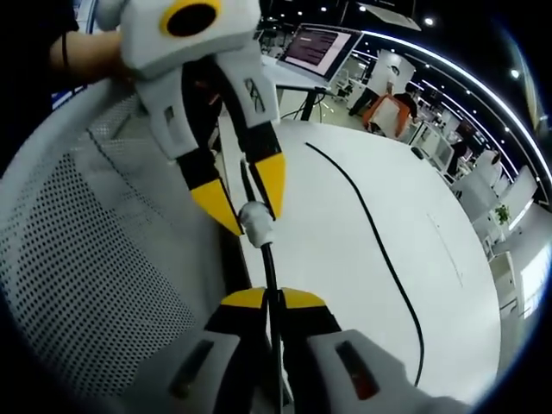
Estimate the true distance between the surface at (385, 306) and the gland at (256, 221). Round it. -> 27 cm
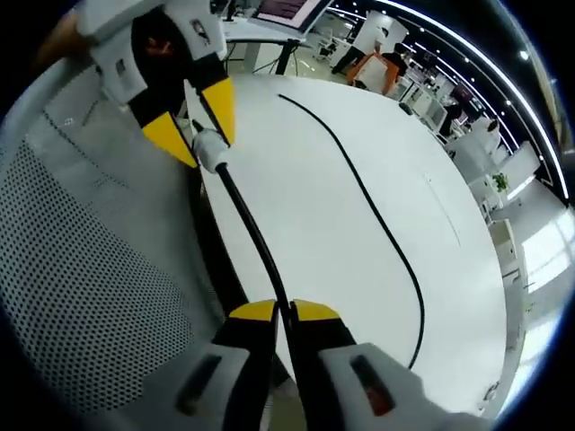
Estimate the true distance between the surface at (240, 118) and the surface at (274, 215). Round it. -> 22 cm
